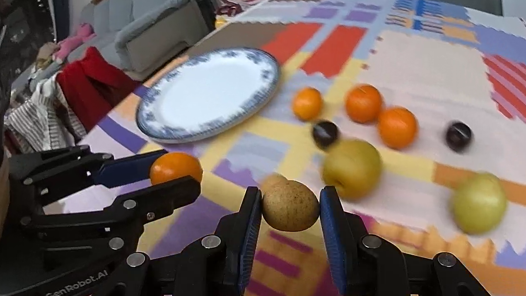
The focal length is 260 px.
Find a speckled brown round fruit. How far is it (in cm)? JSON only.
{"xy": [290, 205], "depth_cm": 11.5}
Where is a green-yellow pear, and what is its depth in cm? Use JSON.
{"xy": [479, 203], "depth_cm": 13.8}
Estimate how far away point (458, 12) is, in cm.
47.4
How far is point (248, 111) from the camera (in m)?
0.282
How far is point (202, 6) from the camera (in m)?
1.806
